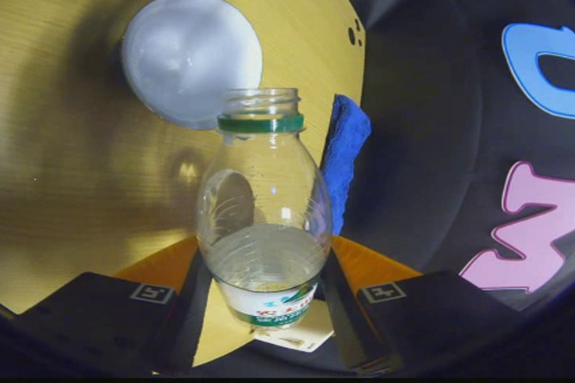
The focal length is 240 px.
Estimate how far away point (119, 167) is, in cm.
11.8
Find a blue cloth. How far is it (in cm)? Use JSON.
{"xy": [348, 132], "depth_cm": 37.1}
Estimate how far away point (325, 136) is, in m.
0.351
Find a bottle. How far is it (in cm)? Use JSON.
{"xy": [265, 218], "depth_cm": 9.3}
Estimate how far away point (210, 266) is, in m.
0.106
